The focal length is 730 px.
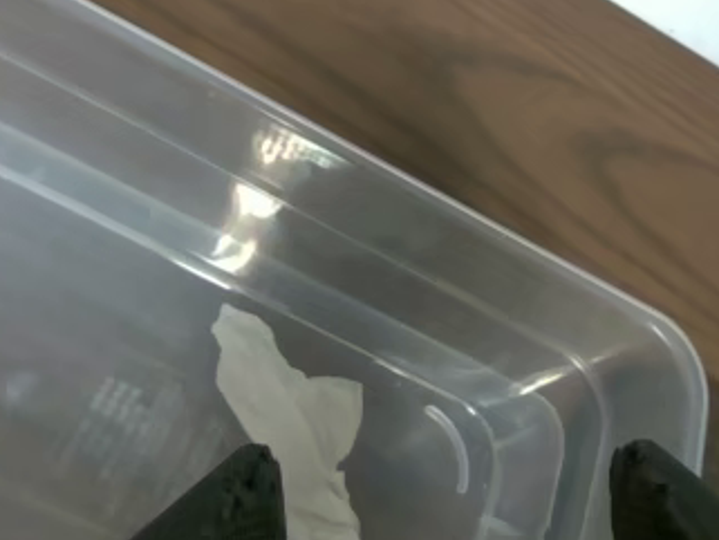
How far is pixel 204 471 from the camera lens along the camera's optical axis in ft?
0.75

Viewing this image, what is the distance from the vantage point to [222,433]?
23.3 centimetres

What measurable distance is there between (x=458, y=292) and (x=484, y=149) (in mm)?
123

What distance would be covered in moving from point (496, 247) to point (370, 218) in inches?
1.31

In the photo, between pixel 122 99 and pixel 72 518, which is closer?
pixel 122 99

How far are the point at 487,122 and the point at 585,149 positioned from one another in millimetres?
49

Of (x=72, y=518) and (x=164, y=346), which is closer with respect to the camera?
(x=72, y=518)

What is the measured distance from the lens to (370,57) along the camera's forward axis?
308 mm

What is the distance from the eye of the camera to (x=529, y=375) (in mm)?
226

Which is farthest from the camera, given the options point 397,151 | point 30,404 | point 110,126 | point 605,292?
point 397,151

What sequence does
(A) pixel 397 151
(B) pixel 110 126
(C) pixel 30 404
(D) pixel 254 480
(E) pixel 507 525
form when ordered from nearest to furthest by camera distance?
(D) pixel 254 480 → (B) pixel 110 126 → (C) pixel 30 404 → (E) pixel 507 525 → (A) pixel 397 151

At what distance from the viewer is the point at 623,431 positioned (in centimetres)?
18.8

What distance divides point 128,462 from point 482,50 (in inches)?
8.81

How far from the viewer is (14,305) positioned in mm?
230

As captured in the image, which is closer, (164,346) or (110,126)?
(110,126)

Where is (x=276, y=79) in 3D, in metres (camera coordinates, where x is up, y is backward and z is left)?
(0.076, -0.293, 0.033)

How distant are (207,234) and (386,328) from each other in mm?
67

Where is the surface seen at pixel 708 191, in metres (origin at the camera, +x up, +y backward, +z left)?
(0.038, -0.335, -0.170)

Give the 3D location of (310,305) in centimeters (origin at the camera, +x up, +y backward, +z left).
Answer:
(-1.2, -25.2, 1.6)

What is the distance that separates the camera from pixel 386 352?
254 mm

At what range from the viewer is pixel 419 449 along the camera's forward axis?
0.822ft

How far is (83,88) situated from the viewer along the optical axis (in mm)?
188

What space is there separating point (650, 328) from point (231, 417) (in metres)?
0.13
